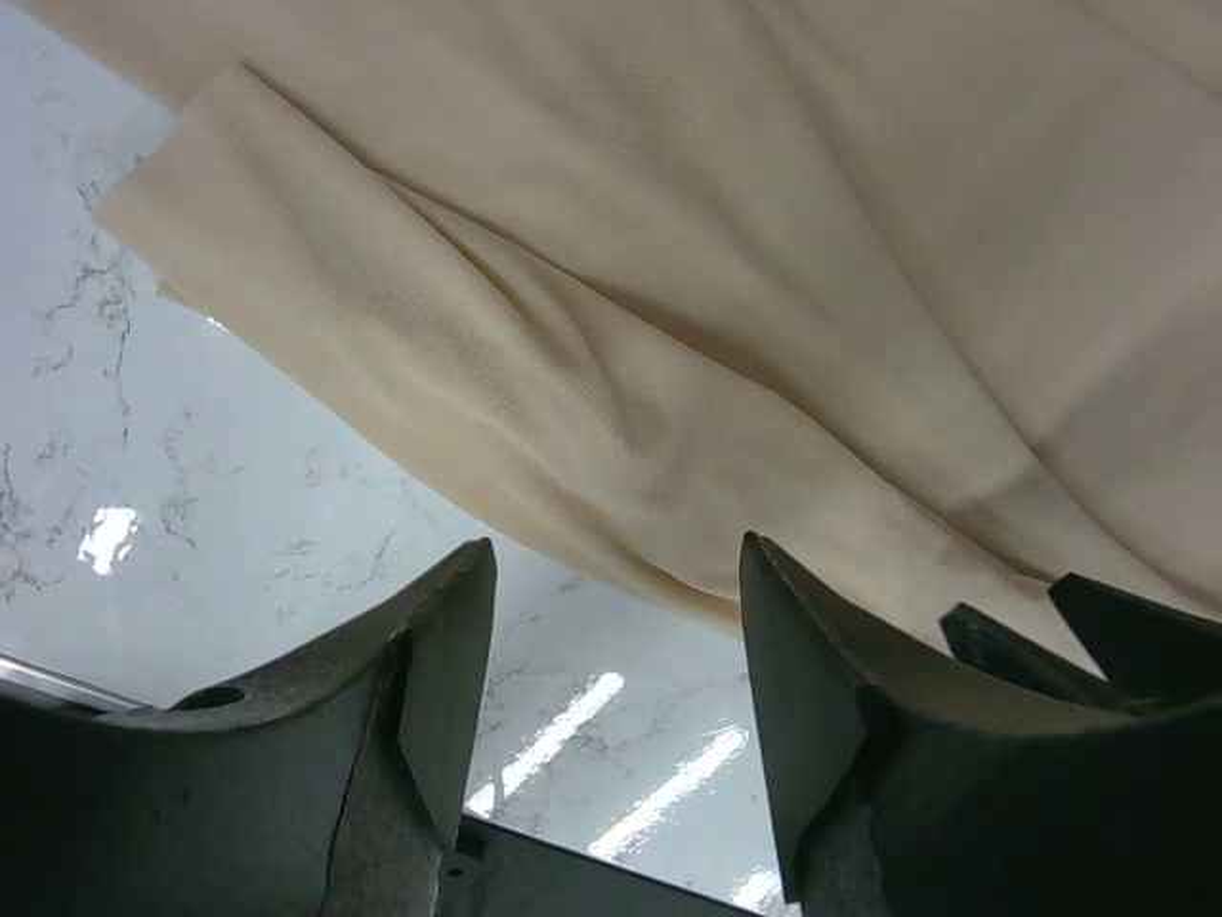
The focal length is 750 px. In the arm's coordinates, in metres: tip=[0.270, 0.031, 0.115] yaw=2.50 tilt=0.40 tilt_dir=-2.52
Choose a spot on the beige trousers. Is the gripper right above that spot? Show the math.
Beige trousers: pixel (842, 277)
Spot straight below the gripper: (576, 375)
Offset right in the image ≈ 0.085 m
Offset up in the image ≈ 0.026 m
Image right, in the arm's axes = (cos(yaw), sin(yaw)) = (cos(2.50), sin(2.50)) = (-0.801, 0.598)
Image up, in the arm's axes = (-sin(yaw), cos(yaw)) = (-0.598, -0.801)
Move = offset right · image right + offset up · image up = 0.085 · (-0.801, 0.598) + 0.026 · (-0.598, -0.801) = (-0.084, 0.030) m
Target = tip + move = (0.270, 0.031) + (-0.084, 0.030) = (0.186, 0.061) m
Distance to move = √((-0.084)² + 0.030²) = 0.089 m
Lined up (within 0.02 m)? 0.089 ≥ 0.02, so no
